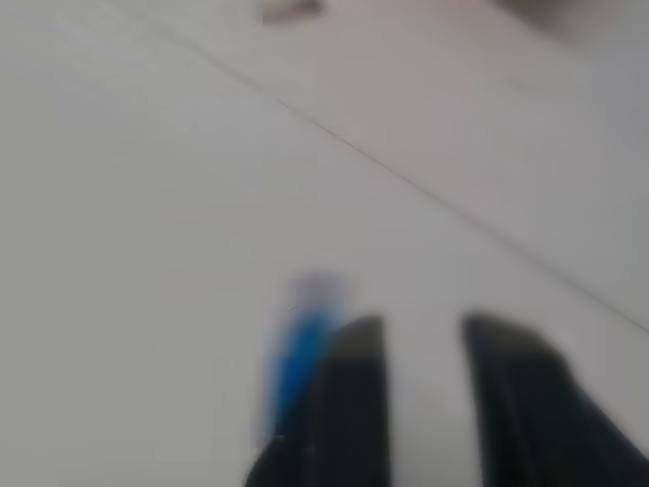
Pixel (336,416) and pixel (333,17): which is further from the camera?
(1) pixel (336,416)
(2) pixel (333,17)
2
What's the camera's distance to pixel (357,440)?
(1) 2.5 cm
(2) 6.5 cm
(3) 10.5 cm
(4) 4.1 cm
2
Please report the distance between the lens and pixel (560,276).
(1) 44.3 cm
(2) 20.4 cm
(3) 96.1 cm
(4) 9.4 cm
2
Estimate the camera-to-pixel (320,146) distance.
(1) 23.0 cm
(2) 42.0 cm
1
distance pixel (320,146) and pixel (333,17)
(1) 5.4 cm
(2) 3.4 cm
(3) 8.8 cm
3
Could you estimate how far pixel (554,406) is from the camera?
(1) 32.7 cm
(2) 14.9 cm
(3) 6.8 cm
3
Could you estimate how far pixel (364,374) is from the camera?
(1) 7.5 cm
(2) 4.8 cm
1
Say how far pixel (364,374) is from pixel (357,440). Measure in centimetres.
1.1 cm
